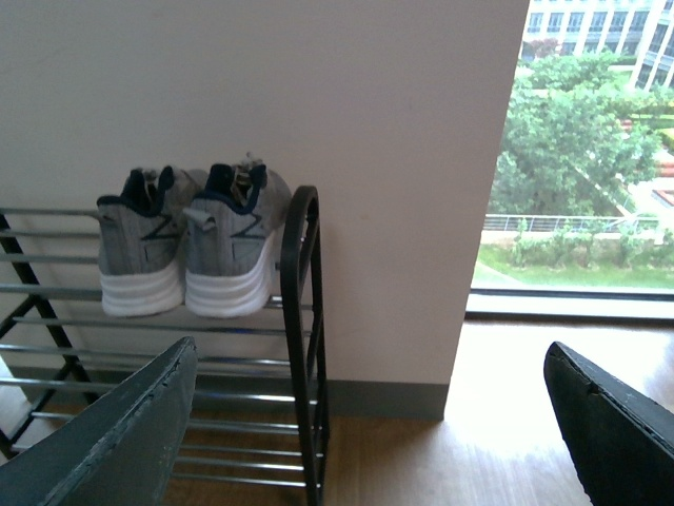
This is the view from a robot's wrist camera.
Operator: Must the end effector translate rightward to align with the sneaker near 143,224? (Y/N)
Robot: N
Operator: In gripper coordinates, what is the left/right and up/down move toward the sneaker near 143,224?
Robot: 0.179 m to the left / 0.088 m down
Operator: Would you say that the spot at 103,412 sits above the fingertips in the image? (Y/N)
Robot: N
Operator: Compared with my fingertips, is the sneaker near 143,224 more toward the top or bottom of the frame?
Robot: top
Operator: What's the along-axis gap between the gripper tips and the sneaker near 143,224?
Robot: 0.256 m
